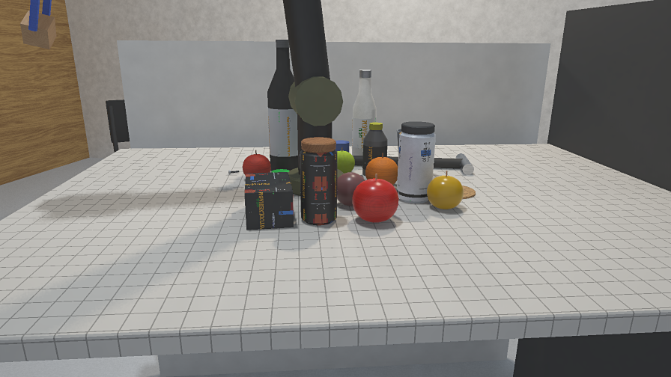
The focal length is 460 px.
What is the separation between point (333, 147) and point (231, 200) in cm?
26.6

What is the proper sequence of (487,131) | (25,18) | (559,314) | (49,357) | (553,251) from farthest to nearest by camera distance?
(487,131), (25,18), (553,251), (559,314), (49,357)

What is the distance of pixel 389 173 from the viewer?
939mm

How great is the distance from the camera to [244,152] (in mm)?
1292

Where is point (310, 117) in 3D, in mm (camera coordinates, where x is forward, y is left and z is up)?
(871, 48, 136)

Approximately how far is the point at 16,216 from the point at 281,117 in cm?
54.1

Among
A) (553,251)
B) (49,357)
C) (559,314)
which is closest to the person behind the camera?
(49,357)

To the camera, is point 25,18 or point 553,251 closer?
point 553,251

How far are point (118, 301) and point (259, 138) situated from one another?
96.2cm

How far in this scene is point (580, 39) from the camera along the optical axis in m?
1.26

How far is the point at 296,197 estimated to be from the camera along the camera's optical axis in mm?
915

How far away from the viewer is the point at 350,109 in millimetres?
1455

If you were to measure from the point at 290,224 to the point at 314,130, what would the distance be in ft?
0.73

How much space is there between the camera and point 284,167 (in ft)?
3.54

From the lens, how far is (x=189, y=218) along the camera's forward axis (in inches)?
31.56

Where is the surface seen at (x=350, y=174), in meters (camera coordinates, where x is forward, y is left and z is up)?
(0.845, -0.027, 0.026)

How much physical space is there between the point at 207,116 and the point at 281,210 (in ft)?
2.58

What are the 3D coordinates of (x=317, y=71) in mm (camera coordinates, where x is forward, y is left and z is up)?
(864, 35, 221)

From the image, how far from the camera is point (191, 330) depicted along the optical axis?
48.9 cm

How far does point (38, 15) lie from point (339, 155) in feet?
2.01

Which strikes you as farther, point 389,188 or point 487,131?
point 487,131

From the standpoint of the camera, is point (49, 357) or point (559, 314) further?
point (559, 314)

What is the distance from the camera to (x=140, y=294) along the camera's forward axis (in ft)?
1.83
